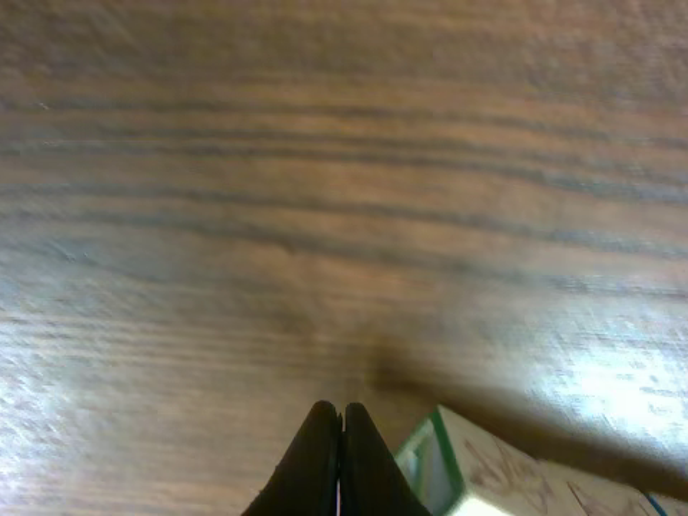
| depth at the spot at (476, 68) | 3.6 inches |
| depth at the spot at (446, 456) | 3.7 inches |
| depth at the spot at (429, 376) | 4.3 inches |
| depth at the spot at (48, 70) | 3.6 inches |
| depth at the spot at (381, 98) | 3.6 inches |
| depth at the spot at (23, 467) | 4.5 inches |
